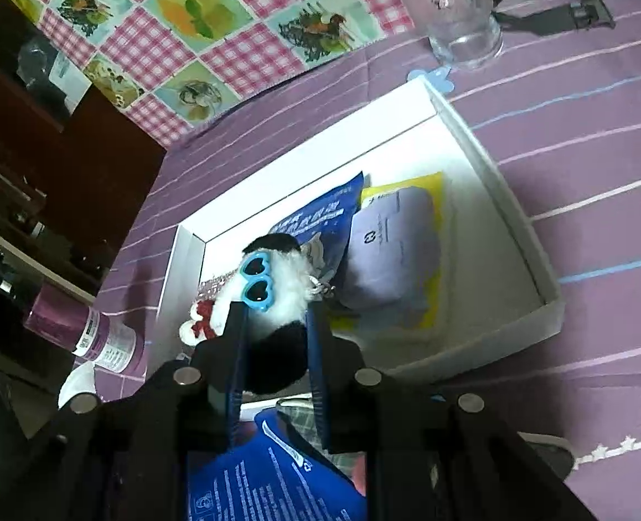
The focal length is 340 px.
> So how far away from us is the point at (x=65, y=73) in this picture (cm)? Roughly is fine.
approximately 49 centimetres
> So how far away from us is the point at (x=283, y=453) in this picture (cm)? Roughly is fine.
approximately 15 centimetres
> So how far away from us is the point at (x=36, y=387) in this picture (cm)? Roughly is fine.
approximately 205 centimetres
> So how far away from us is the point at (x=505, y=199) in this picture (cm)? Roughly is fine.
approximately 15 centimetres
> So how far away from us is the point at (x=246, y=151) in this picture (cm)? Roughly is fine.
approximately 41 centimetres
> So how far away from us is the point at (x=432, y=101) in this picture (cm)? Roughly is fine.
approximately 23 centimetres
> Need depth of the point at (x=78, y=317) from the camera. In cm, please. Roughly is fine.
approximately 27 centimetres
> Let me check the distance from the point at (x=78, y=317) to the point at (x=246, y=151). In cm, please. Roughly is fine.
approximately 28 centimetres
